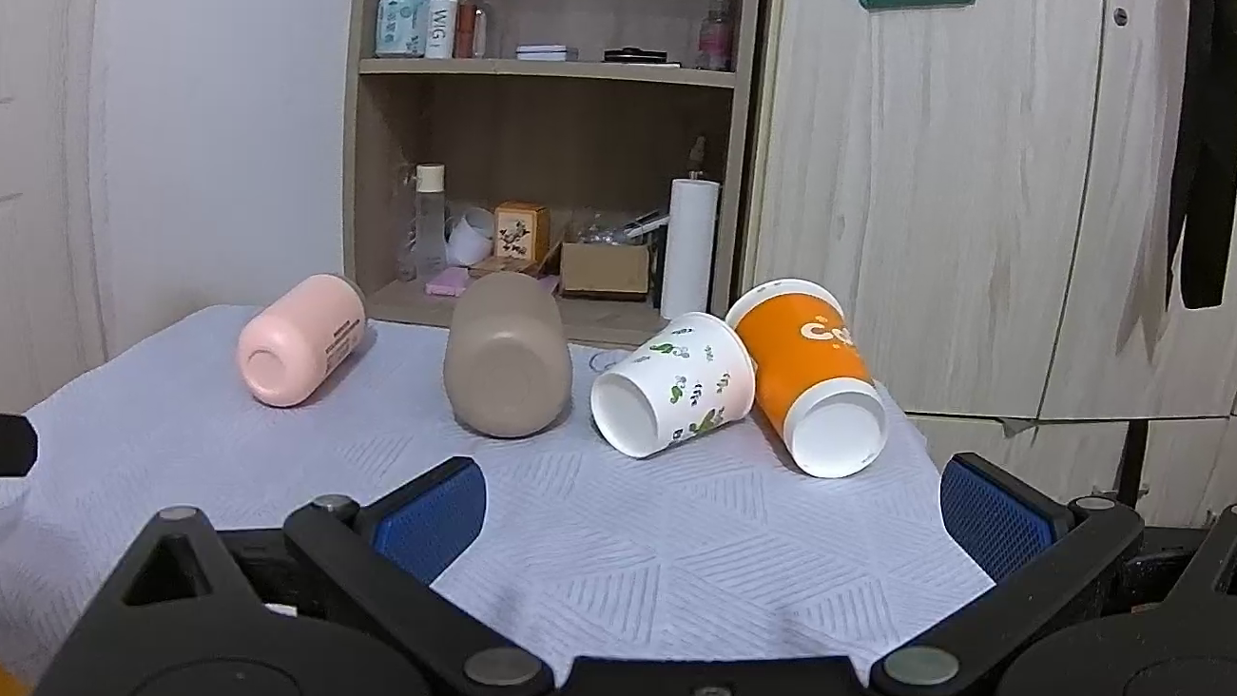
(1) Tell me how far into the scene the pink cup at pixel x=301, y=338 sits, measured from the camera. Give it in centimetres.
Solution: 38.4
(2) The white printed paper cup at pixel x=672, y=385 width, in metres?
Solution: 0.062
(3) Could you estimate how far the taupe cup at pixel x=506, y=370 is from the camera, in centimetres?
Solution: 38.3
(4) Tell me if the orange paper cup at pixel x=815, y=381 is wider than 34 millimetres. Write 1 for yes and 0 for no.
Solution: 1
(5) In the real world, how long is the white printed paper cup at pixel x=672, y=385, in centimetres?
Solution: 10.0
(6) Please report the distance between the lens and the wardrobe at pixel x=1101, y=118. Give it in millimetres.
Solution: 720
